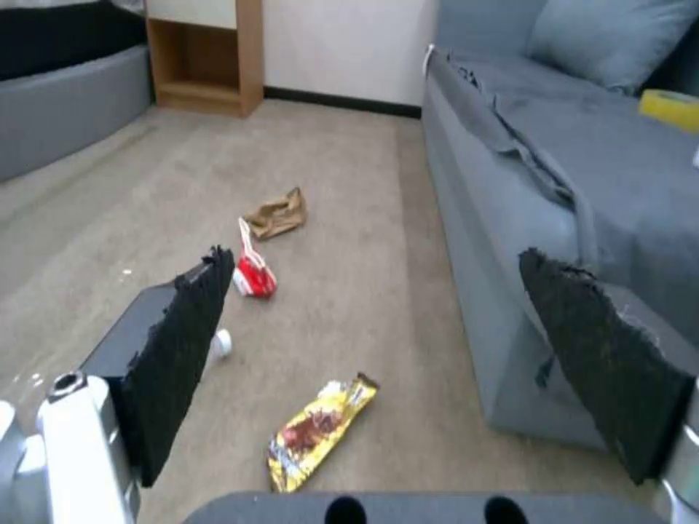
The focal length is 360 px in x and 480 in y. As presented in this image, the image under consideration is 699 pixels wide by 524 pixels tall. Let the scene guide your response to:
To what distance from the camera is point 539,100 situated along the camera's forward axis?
767 millimetres

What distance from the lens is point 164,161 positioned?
1190 millimetres

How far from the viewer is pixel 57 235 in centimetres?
84.1

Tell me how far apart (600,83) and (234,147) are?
1.201 metres

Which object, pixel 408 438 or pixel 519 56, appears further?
pixel 519 56

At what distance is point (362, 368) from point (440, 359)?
155mm

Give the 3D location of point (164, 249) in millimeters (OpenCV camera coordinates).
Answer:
(-441, -23, 841)

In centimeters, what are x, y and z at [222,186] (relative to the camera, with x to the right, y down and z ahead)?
(-39.8, -17.8, 110.1)

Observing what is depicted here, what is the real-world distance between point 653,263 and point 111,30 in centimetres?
171.7

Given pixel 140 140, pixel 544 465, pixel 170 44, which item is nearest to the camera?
pixel 544 465

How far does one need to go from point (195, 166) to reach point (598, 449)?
1.210 meters

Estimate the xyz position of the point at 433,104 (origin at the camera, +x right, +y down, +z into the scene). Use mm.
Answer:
(286, -409, 1217)

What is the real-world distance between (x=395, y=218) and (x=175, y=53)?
132.1 centimetres

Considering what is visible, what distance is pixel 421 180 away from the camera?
1283mm

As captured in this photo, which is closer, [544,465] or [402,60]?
[544,465]

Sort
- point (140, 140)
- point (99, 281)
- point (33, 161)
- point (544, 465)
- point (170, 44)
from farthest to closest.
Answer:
point (170, 44), point (140, 140), point (33, 161), point (99, 281), point (544, 465)

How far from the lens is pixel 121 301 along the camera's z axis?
704 millimetres

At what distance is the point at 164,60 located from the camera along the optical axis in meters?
1.598

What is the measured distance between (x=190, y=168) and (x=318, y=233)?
0.523 meters

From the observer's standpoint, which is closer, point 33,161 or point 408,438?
point 408,438

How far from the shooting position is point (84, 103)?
1.186m

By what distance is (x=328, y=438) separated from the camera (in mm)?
529

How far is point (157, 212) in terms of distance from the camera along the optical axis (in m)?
0.960
